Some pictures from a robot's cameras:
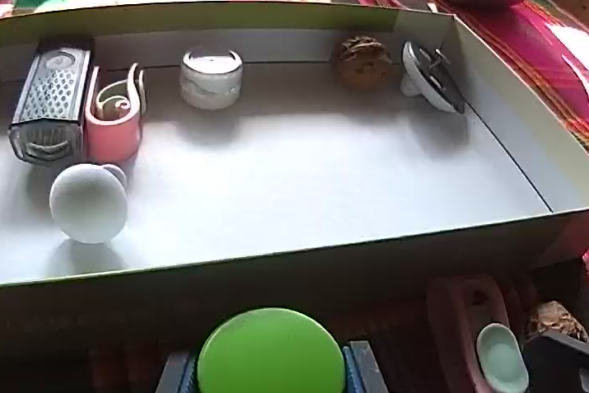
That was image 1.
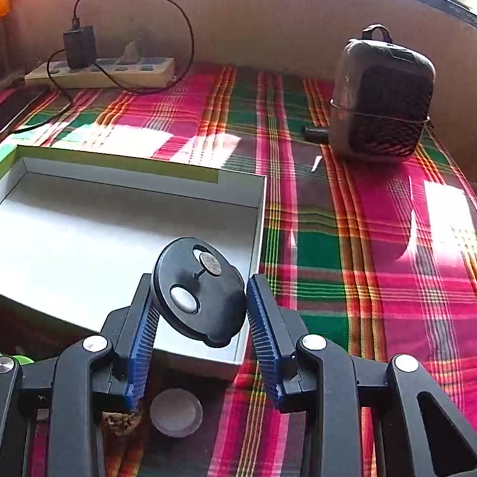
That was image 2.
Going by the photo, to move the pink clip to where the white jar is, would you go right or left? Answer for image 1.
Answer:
right
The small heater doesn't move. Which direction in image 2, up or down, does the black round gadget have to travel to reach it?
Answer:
up
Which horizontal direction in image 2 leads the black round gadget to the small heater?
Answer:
right
